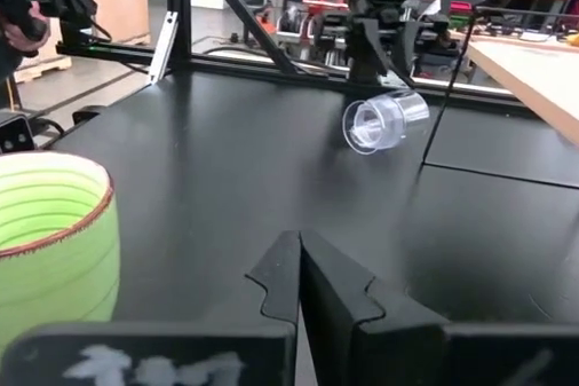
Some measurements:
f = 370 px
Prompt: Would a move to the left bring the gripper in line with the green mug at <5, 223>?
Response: yep

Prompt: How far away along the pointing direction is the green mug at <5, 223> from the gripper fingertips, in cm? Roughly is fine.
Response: 8 cm

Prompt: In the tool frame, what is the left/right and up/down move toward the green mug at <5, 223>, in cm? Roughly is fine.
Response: left 15 cm; down 4 cm

